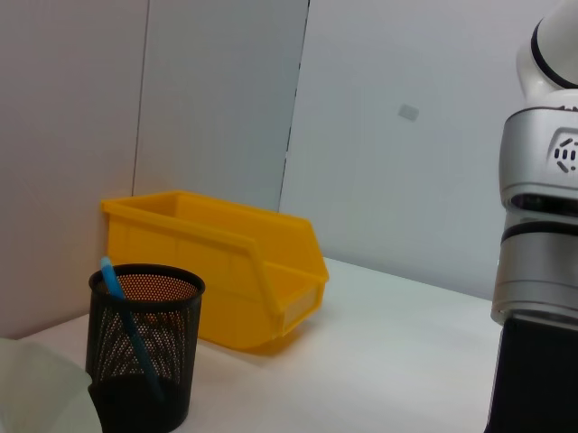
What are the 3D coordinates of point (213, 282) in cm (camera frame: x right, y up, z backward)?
(-6.8, -6.2, -53.6)

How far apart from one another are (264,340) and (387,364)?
13.8 cm

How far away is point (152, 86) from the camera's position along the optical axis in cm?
61.3

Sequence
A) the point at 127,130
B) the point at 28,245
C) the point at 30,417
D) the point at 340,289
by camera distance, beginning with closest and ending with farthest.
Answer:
the point at 30,417 → the point at 28,245 → the point at 127,130 → the point at 340,289

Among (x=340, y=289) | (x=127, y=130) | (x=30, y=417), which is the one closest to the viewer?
(x=30, y=417)

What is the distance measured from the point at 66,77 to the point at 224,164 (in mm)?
313

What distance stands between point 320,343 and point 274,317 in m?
0.11

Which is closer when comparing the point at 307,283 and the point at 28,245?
the point at 28,245

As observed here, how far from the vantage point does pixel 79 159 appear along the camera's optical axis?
1.766ft

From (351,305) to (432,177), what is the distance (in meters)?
0.28

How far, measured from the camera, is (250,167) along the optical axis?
869 millimetres

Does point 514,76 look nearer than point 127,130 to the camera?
No

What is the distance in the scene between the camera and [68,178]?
0.53 meters

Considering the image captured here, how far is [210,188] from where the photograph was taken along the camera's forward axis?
77.3cm

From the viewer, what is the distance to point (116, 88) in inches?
22.20

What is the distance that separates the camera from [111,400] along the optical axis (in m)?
0.39

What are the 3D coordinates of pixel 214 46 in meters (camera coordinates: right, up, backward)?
(-0.088, 0.221, -0.707)

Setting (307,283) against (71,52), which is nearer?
(71,52)

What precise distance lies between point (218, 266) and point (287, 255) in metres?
0.13

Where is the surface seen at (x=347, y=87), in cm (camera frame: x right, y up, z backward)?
(10.7, 22.1, -92.0)

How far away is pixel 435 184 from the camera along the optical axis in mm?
883

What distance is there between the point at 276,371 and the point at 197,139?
0.33 metres

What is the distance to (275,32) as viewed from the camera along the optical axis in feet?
2.78
